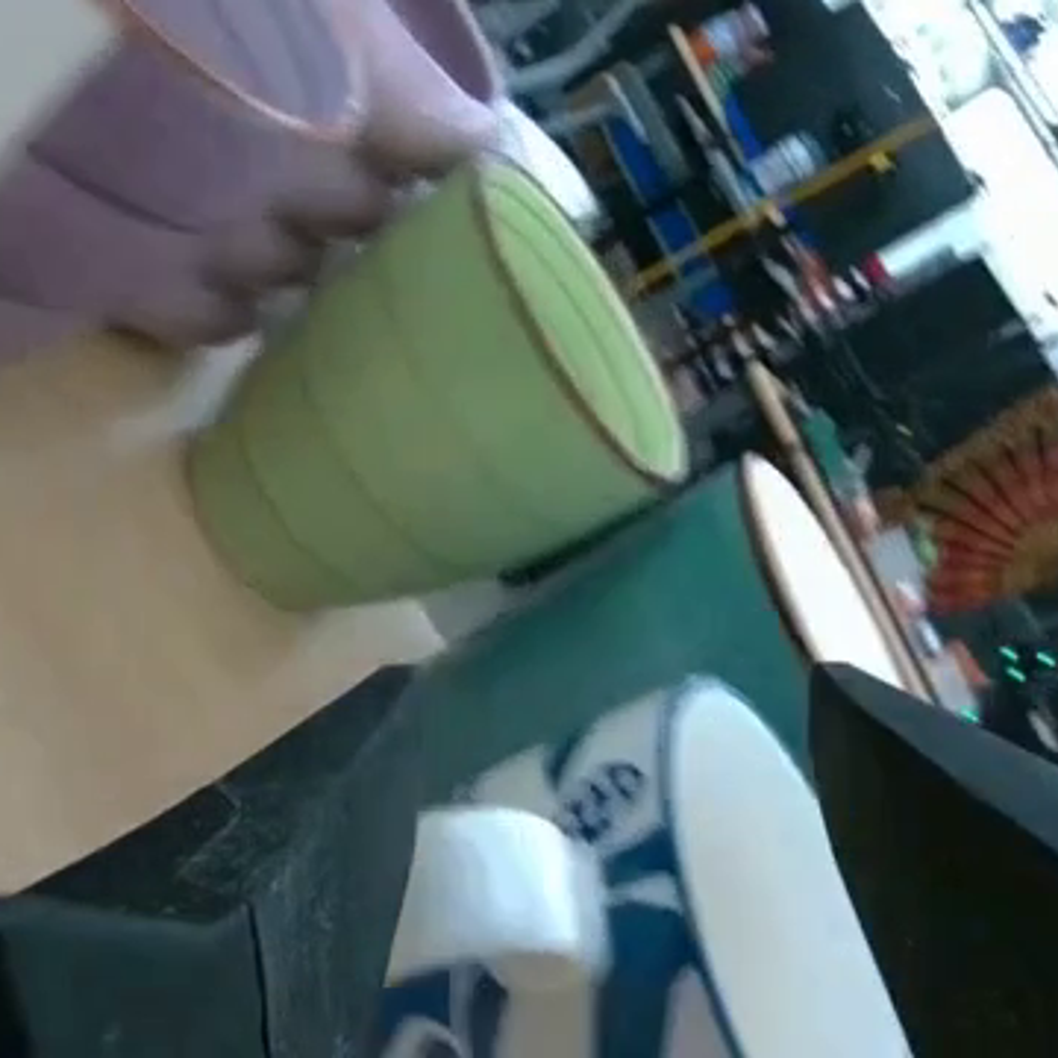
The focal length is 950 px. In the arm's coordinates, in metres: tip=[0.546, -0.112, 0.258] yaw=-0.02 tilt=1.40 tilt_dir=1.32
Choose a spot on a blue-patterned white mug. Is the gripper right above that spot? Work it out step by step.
Blue-patterned white mug: pixel (736, 971)
Going straight down, the gripper lands at: (29, 999)
Gap right in the picture ≈ 0.040 m
Gap up in the picture ≈ -0.012 m (as if seen from straight overhead; perspective puts the point's pixel above the landing spot)
Picture right, in the arm's axes = (cos(yaw), sin(yaw)) = (cos(-0.02), sin(-0.02)) = (1.000, -0.020)
Picture up, in the arm's axes = (-sin(yaw), cos(yaw)) = (0.020, 1.000)
Move = gap right * picture right + gap up * picture up = 0.040 * (1.000, -0.020) + (-0.012) * (0.020, 1.000) = (0.040, -0.013) m
Goal = tip + move = (0.546, -0.112) + (0.040, -0.013) = (0.586, -0.125) m
Distance to move = sqrt(0.040^2 + (-0.013)^2) = 0.042 m
Lined up (within 0.02 m)? 0.042 >= 0.02, so no
